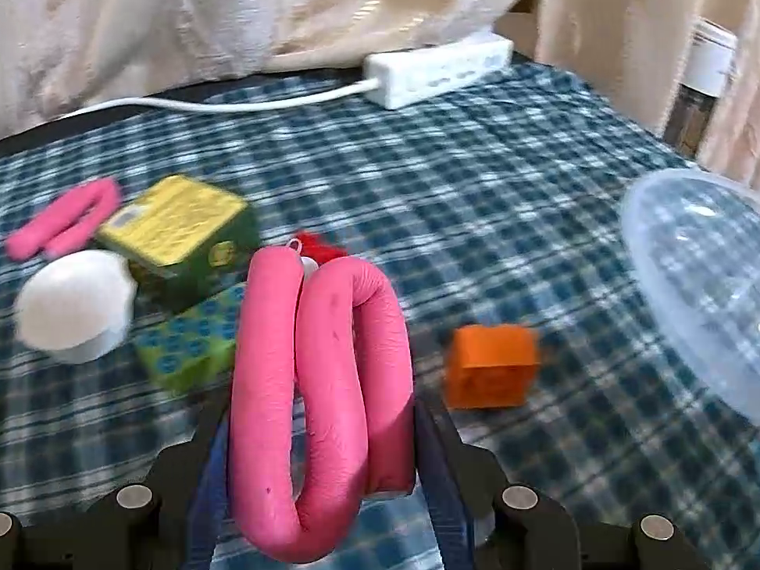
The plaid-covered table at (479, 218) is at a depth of 283 mm.
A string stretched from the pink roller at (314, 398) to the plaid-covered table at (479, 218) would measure 213 mm.
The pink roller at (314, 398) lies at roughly 104 mm from the camera.
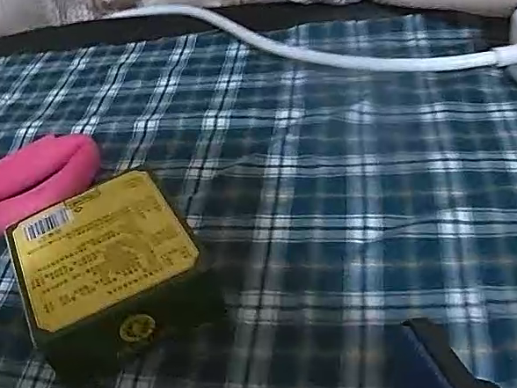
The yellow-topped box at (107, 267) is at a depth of 180 mm.
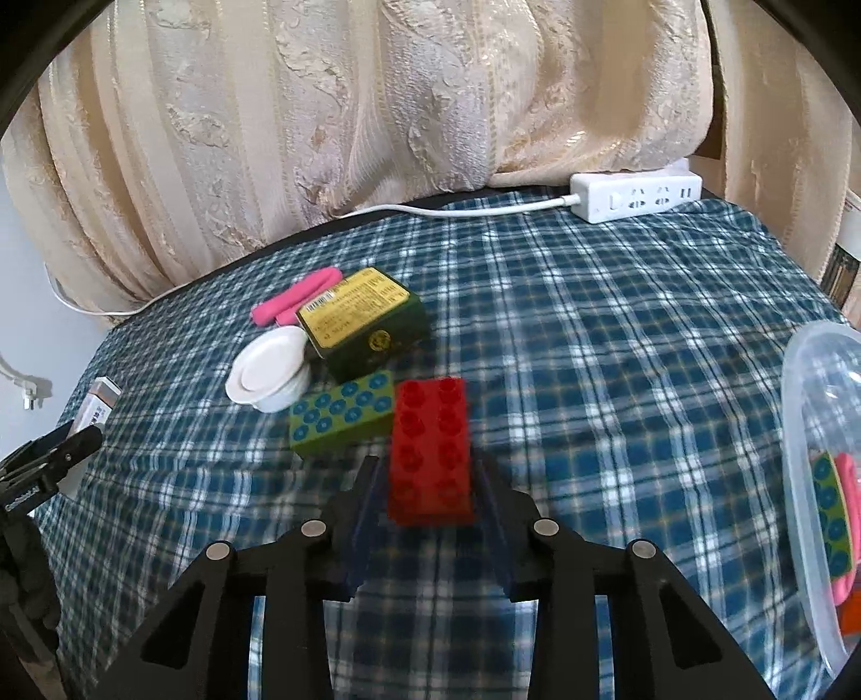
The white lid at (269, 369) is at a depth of 193 mm.
